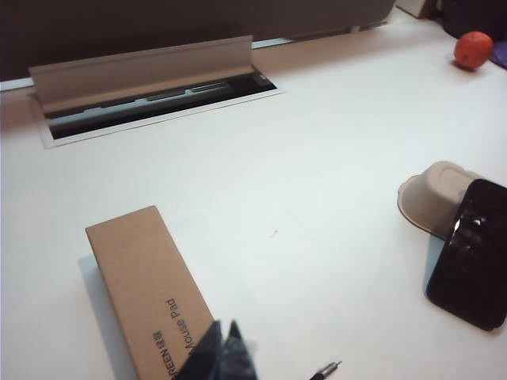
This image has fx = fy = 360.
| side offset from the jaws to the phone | right 0.24 meters |
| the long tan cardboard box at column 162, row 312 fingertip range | 0.22 meters |
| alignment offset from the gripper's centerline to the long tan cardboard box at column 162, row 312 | left 0.07 meters, then down 0.15 meters |
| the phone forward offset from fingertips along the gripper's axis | 0.24 meters |
